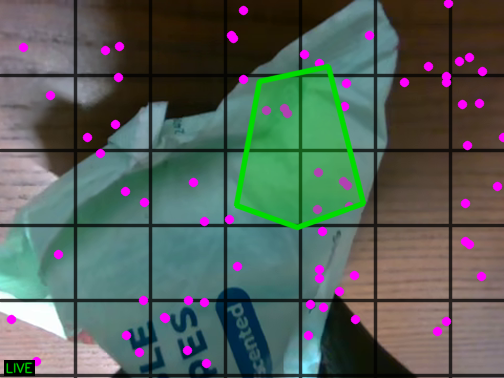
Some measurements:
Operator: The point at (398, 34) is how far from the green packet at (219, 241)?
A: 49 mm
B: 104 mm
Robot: A
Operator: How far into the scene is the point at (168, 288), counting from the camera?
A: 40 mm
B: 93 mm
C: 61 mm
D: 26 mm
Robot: C
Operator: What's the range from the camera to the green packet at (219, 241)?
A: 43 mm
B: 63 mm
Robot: B
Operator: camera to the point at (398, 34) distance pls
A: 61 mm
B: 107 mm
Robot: A
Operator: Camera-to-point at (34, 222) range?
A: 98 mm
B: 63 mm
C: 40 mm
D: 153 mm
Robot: B
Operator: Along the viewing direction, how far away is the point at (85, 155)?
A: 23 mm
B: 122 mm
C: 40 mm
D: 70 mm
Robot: D
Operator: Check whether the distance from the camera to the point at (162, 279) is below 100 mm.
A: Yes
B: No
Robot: A
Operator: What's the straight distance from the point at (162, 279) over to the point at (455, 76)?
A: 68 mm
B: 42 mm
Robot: A
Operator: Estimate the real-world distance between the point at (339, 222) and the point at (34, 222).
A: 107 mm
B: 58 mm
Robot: B
